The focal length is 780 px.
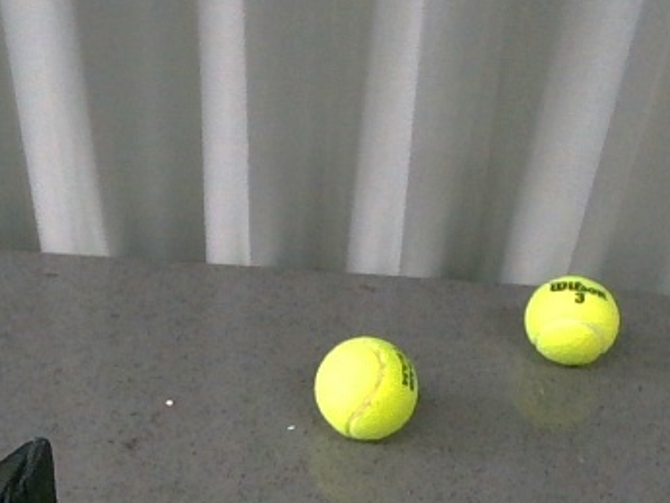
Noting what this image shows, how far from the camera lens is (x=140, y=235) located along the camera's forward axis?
28.38 inches

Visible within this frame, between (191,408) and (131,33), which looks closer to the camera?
(191,408)

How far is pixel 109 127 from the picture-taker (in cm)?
65.8

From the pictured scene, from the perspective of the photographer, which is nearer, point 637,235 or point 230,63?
point 230,63

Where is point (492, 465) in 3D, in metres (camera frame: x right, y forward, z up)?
(0.101, 0.499, -0.139)

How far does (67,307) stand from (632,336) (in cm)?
47.4

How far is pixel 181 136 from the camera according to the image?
67.2 cm

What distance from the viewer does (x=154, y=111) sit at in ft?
2.184

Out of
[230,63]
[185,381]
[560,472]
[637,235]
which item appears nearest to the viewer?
[560,472]

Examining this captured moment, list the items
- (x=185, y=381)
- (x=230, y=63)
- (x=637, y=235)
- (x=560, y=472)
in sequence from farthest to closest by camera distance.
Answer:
(x=637, y=235) → (x=230, y=63) → (x=185, y=381) → (x=560, y=472)

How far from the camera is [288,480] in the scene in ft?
1.535

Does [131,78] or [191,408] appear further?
[131,78]

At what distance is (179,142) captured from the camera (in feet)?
2.218

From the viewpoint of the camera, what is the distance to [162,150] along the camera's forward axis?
683 mm

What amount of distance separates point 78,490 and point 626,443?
36.2cm

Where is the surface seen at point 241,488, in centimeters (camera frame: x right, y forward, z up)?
(-5.7, 45.7, -14.3)

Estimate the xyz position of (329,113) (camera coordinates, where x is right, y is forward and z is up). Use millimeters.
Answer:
(-6, 656, 114)

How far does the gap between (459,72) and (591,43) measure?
10.1 centimetres

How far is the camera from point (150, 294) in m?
0.657

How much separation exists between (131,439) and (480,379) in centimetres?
26.1

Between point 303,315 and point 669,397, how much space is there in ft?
0.946

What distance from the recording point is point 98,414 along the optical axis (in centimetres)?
50.7

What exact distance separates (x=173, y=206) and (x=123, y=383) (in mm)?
215
